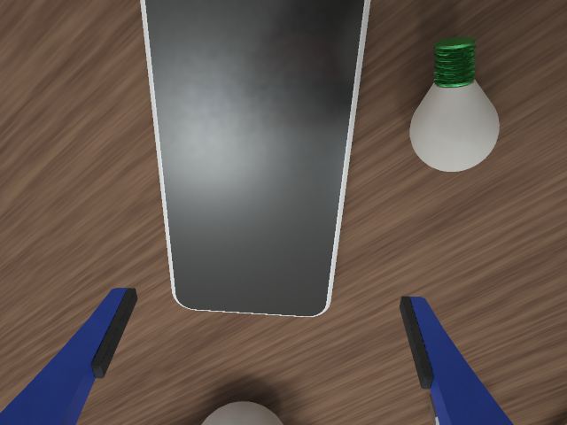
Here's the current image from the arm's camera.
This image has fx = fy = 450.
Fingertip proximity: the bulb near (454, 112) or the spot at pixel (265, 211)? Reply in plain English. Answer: I'd say the spot at pixel (265, 211).
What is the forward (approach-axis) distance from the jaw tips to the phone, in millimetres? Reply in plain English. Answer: Approx. 56 mm.
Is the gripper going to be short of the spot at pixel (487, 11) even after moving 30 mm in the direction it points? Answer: Yes
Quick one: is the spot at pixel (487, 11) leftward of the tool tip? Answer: No
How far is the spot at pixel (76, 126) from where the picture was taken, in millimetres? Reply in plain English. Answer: 165 mm.
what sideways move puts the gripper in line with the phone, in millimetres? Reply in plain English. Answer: Just about 8 mm left.
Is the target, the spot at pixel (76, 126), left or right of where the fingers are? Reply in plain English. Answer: Left for the spot at pixel (76, 126).
